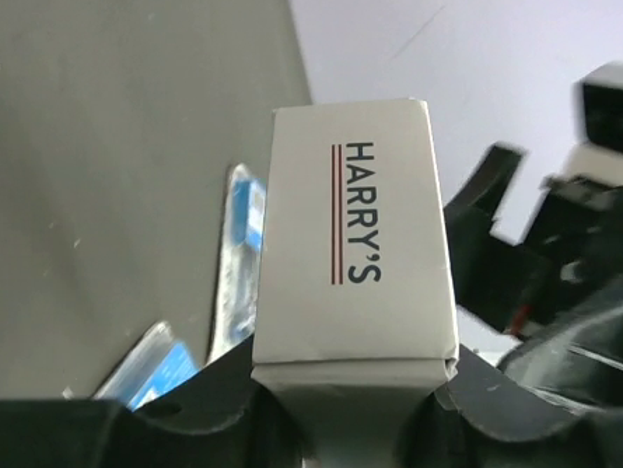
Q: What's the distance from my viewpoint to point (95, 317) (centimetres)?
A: 35.4
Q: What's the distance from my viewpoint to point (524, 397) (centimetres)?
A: 7.6
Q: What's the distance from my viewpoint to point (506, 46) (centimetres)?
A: 72.2
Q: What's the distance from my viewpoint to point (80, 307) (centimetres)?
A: 34.3
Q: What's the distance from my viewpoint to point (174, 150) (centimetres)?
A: 45.6
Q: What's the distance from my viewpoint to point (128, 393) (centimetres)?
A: 35.5
